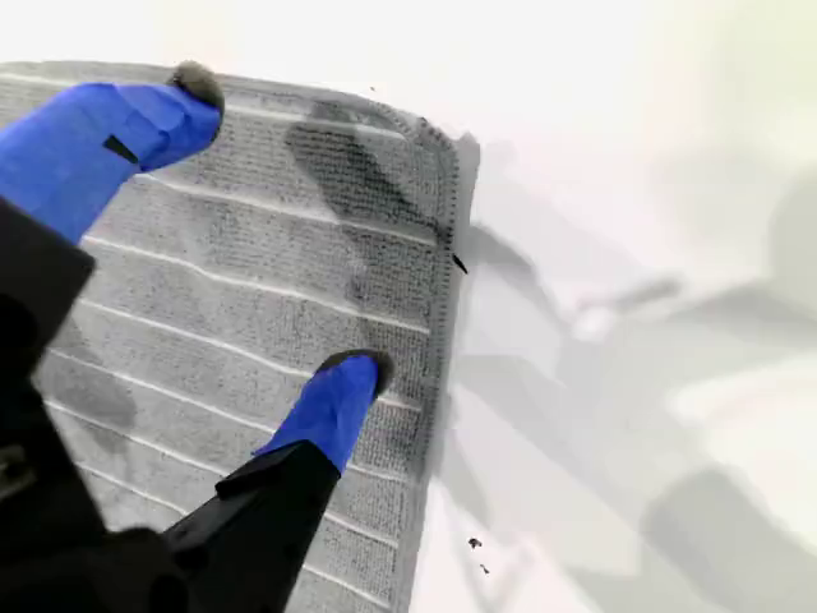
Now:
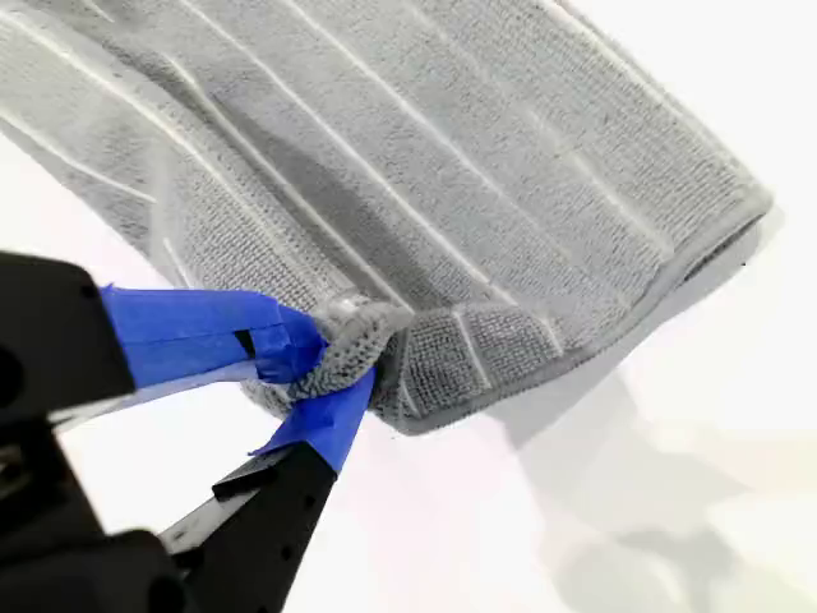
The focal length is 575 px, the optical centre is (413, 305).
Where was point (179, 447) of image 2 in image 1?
out of view
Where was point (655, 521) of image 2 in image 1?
out of view
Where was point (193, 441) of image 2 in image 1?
out of view
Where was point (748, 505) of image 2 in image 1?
out of view
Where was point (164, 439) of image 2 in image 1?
out of view
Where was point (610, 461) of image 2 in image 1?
out of view
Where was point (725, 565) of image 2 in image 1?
out of view
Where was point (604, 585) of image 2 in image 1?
out of view
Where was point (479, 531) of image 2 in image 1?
out of view
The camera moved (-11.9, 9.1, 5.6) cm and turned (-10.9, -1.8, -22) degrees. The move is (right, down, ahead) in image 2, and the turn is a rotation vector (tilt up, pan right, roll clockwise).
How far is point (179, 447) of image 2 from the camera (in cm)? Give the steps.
In image 1: out of view, so can't triangulate
Depth: about 34.9 cm
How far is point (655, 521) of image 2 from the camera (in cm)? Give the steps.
In image 1: out of view, so can't triangulate
Depth: about 19.4 cm
